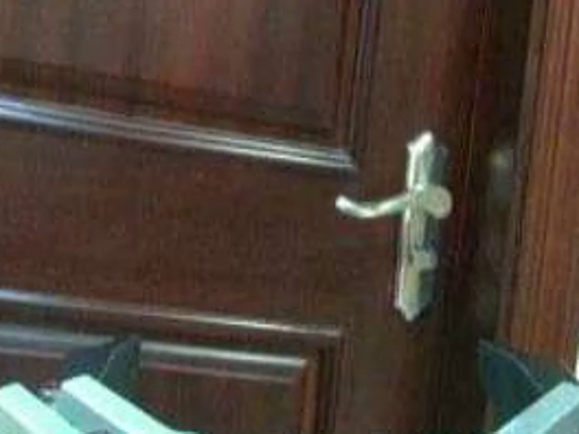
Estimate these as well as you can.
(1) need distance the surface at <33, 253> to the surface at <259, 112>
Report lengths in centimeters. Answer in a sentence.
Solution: The vector from the surface at <33, 253> to the surface at <259, 112> has a length of 24.6 centimeters.
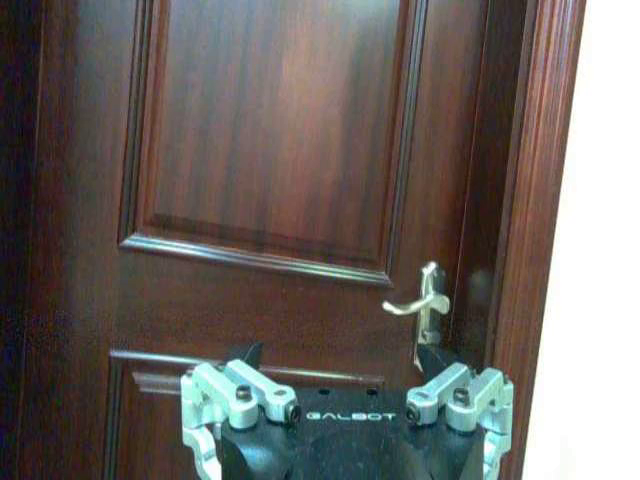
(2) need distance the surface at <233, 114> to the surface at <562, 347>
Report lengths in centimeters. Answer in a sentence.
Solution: The vector from the surface at <233, 114> to the surface at <562, 347> has a length of 60.6 centimeters.
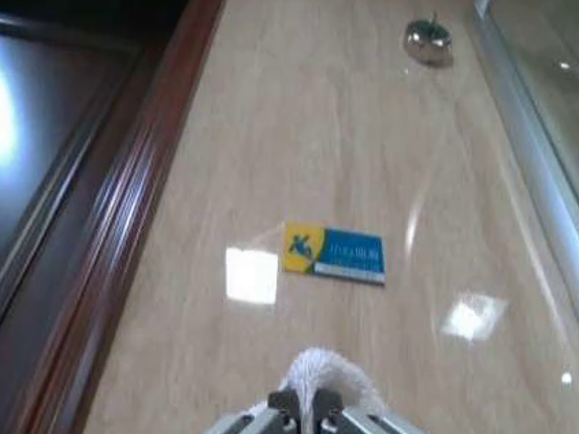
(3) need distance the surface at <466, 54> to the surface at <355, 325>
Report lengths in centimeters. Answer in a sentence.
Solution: The vector from the surface at <466, 54> to the surface at <355, 325> has a length of 60.0 centimeters.
